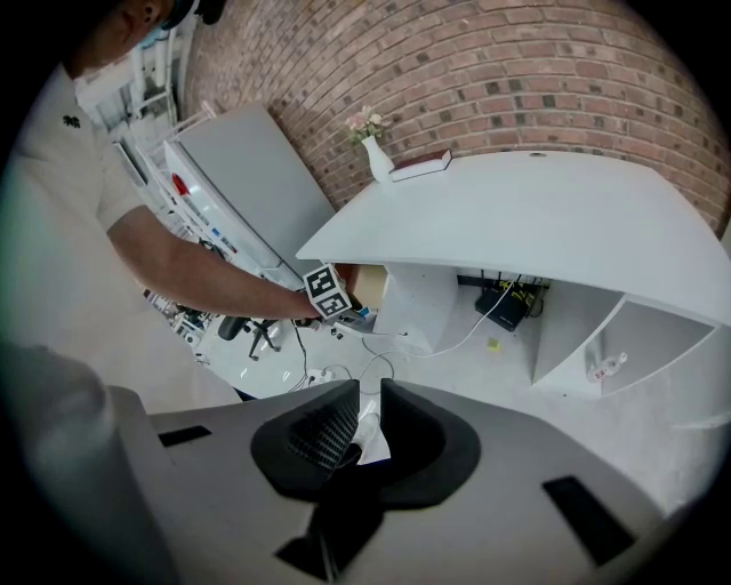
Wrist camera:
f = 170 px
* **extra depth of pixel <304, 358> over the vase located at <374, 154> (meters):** 0.744
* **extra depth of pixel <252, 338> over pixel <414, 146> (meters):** 1.449
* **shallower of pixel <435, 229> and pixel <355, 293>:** pixel <435, 229>
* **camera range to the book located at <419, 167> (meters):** 0.579
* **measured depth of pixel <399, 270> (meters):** 0.541
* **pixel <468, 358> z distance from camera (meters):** 0.829
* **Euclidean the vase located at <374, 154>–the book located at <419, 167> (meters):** 0.252
